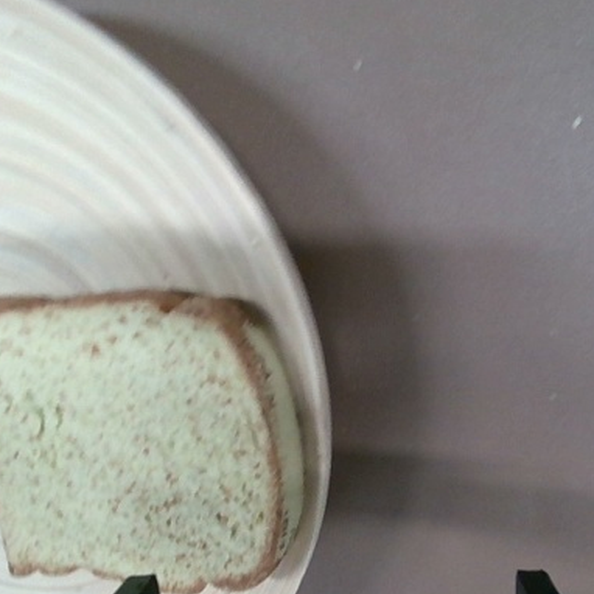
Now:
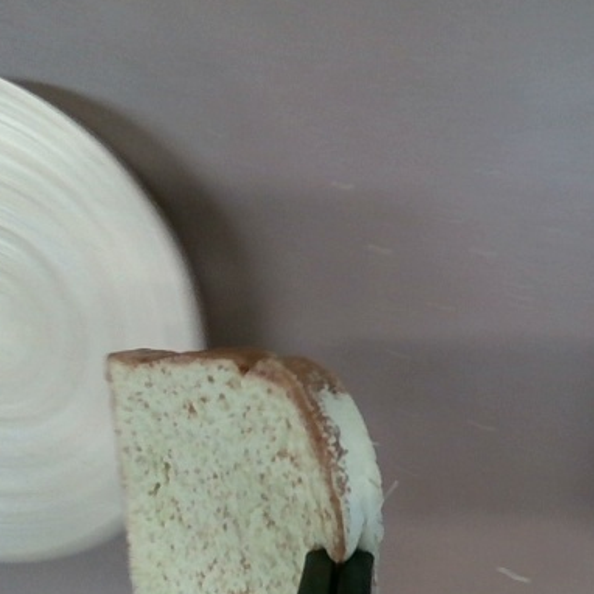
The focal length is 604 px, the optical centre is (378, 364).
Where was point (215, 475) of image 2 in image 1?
moved
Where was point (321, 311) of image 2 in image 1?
[576, 352]
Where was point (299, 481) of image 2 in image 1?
moved
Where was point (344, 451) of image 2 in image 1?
moved
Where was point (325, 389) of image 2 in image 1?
moved
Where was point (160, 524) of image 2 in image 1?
moved
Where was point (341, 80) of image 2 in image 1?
out of view
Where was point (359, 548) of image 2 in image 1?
on the gripper
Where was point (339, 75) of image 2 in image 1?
out of view
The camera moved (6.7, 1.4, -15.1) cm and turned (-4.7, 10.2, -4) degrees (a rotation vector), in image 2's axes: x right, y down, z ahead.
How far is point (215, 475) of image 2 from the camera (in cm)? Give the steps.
Match in image 1: it moved, so can't triangulate
Depth by eye ≈ 20.9 cm
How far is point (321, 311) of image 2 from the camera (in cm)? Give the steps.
Match in image 1: (576, 352)
Lens distortion: small
Without the rotation = (576, 352) rotated by (4.7, -10.2, 4) degrees = (465, 313)
Parallax in x = 465 - 321 = 144 px
Pixels from centre = 465 - 378 = 87 px
Depth = (focal length * move right - pixels from centre * move ahead) / parallax = (604 * 6.7 - 87 * (-15.1)) / 144 = (4046.8 - (-1313.7)) / 144 = 5360.5 / 144 = 37.2 cm
